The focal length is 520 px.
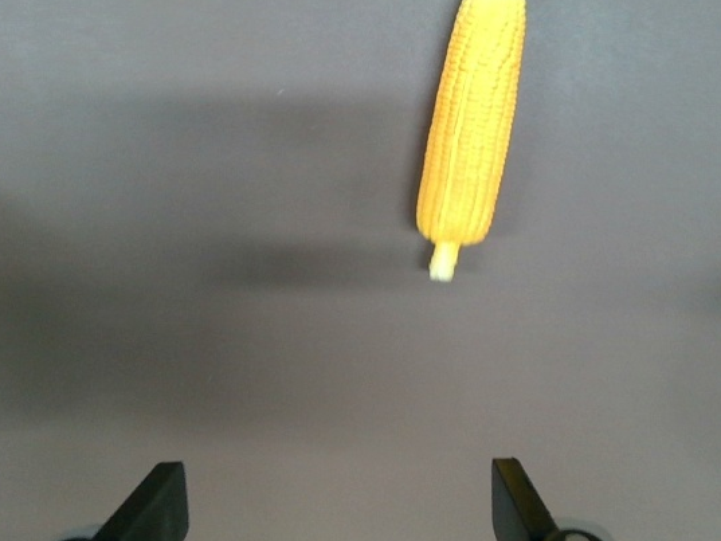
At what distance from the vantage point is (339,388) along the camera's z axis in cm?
43.0

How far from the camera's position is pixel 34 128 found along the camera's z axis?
37.9 centimetres

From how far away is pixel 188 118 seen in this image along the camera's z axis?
36.5cm

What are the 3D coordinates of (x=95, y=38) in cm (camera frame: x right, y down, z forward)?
(-17.7, -15.6, 35.2)

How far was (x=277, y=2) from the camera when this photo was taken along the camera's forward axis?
0.333 m

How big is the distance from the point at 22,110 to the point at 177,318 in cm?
18.5

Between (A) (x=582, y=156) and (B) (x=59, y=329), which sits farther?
(B) (x=59, y=329)

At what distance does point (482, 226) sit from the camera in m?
0.331

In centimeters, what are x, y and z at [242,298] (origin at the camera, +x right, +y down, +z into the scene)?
(-9.2, 2.2, 41.0)

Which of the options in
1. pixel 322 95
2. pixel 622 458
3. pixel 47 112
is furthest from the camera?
pixel 622 458

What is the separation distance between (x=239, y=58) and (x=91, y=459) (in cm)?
38.5

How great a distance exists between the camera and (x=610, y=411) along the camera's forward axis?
0.412m

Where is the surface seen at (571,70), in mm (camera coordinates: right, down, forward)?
(135, -128, 329)

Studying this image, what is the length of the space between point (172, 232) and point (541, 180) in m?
0.272

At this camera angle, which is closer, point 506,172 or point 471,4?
point 471,4

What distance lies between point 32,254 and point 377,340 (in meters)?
0.281

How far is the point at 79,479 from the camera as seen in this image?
495mm

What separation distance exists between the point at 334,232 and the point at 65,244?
0.700 ft

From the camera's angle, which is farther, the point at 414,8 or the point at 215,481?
the point at 215,481

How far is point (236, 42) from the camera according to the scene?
0.344 m

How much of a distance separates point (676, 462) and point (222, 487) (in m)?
0.399

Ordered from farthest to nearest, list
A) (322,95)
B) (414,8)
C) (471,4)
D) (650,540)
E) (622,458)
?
1. (650,540)
2. (622,458)
3. (322,95)
4. (414,8)
5. (471,4)

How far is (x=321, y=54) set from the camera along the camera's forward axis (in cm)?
34.1
